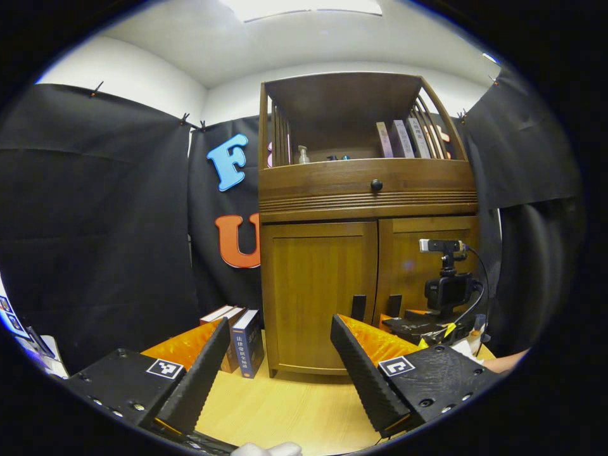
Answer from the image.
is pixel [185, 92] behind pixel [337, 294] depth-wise Yes
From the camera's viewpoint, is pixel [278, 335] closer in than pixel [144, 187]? Yes
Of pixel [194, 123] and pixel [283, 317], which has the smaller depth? The closer one is pixel [283, 317].
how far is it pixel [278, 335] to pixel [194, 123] Estimated: 134.3 cm.
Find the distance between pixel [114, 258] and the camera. Somewhere near 52.6 cm.
